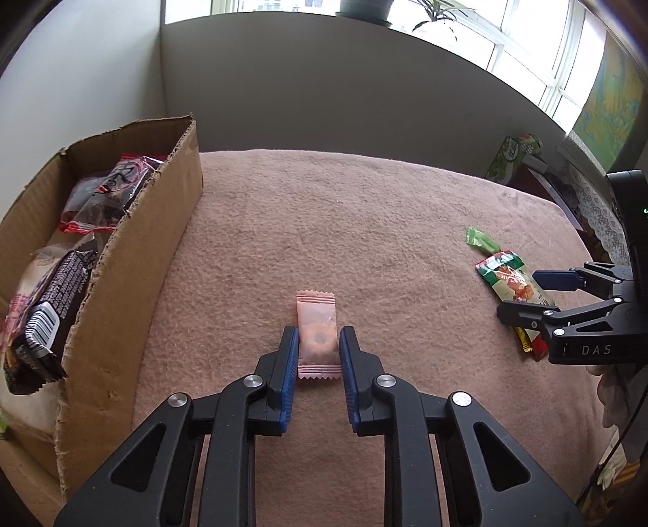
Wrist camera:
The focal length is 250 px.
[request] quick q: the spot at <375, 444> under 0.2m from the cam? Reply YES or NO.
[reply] YES.
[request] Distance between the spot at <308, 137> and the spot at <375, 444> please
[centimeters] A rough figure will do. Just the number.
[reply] 71
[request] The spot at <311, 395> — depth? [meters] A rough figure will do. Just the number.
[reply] 0.11
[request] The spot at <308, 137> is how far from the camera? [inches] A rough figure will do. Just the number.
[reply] 25
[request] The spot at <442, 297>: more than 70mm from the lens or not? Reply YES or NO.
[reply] YES.
